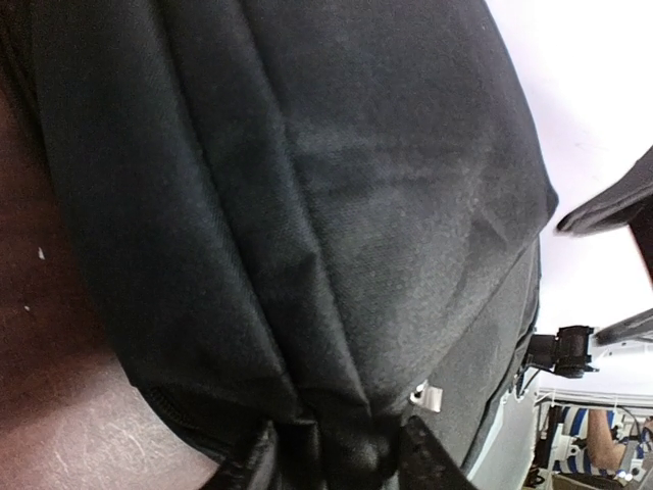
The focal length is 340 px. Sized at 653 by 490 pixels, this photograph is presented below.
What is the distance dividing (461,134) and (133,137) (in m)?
0.142

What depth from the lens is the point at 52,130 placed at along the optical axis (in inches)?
3.25

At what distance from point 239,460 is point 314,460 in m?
0.024

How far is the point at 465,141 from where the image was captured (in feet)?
0.508

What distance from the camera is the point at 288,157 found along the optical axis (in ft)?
0.297

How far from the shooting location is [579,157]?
1.835 feet

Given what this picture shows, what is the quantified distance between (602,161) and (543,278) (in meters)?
0.295

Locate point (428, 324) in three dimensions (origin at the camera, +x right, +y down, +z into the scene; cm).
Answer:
(3.3, 2.4, 11.7)

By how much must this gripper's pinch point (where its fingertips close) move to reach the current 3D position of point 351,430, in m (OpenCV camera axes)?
(0.003, -0.007, -0.011)

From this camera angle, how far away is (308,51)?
0.106 metres

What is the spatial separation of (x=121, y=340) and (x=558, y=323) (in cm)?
85.6

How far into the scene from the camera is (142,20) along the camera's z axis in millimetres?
76

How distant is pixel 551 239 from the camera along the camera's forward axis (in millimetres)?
652

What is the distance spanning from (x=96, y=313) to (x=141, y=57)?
0.097m

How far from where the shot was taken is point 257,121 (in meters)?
0.086

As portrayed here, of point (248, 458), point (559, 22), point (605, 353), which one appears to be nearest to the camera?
point (248, 458)

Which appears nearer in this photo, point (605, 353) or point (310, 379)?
point (310, 379)

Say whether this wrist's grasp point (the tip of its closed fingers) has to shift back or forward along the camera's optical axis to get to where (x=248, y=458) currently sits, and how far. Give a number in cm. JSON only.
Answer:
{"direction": "back", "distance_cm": 2.6}

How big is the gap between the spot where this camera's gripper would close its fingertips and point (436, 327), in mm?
53

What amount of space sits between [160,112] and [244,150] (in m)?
0.027

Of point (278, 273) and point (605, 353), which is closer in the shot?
point (278, 273)

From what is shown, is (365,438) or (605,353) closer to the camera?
(365,438)

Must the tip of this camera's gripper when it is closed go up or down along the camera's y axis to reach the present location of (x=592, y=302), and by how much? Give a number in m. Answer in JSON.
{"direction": "down", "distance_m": 0.053}

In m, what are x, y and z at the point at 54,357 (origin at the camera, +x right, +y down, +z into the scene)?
(-0.110, 0.040, 0.099)

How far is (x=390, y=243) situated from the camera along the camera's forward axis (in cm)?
10.9

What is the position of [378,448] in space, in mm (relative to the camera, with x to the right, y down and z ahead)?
(12, 52, 83)

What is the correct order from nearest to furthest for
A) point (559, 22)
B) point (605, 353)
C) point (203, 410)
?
point (203, 410), point (605, 353), point (559, 22)
